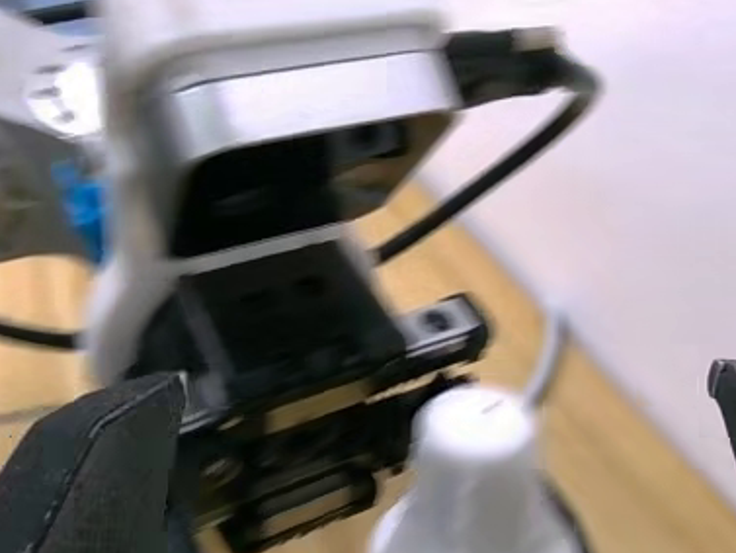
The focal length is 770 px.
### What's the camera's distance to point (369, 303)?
around 142 mm

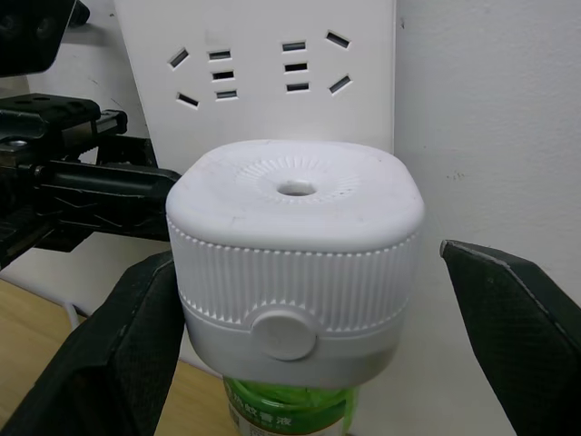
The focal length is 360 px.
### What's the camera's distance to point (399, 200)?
around 76 mm

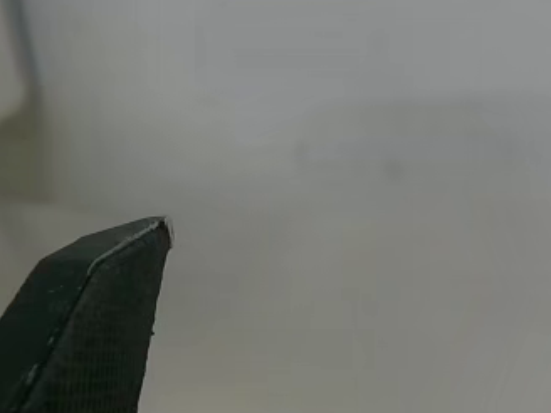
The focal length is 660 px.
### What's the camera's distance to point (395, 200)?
around 203 mm

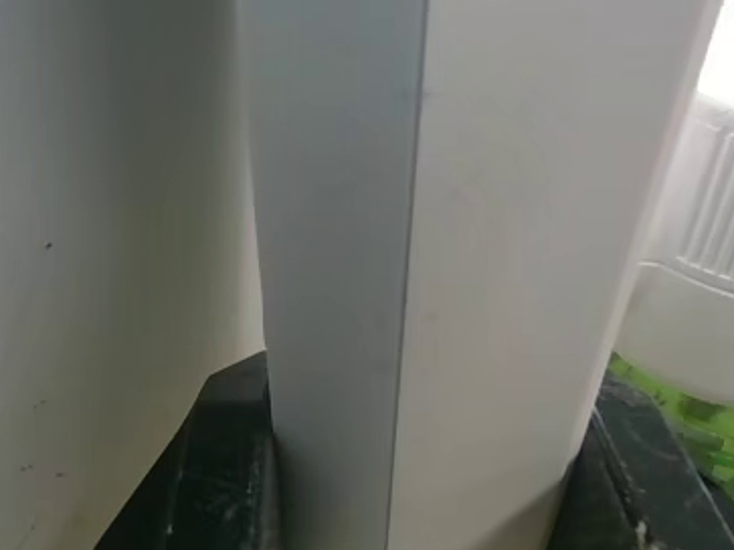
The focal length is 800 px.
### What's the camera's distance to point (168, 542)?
around 61 mm

